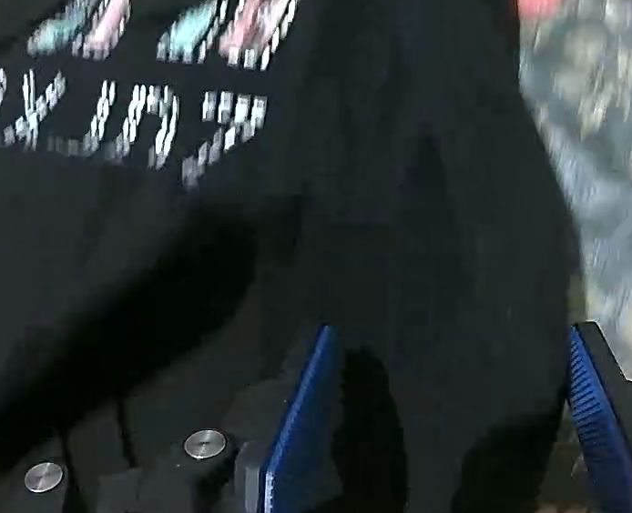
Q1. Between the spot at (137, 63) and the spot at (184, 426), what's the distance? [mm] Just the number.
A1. 129

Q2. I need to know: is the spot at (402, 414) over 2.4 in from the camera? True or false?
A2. True.

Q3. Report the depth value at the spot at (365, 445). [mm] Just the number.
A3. 134

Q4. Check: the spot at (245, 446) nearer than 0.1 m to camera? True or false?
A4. True.

